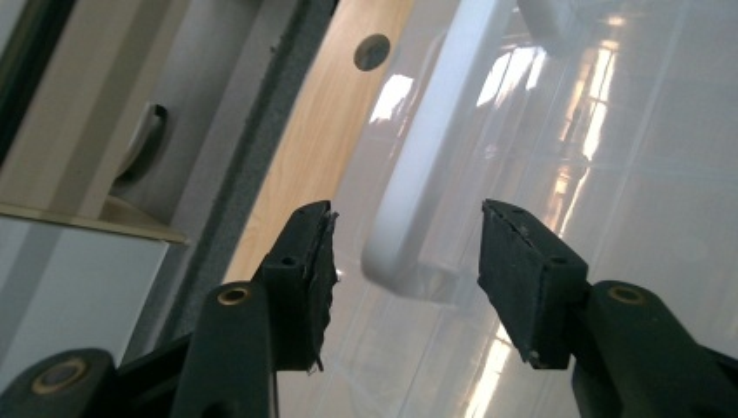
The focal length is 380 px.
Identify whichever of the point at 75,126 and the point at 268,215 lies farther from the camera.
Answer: the point at 75,126
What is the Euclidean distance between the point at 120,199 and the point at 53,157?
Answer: 69.8 centimetres
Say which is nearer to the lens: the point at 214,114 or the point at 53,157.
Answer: the point at 53,157
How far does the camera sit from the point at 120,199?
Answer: 172.8 centimetres
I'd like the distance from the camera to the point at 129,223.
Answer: 133.3 centimetres
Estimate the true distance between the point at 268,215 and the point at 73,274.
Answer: 107.8 centimetres
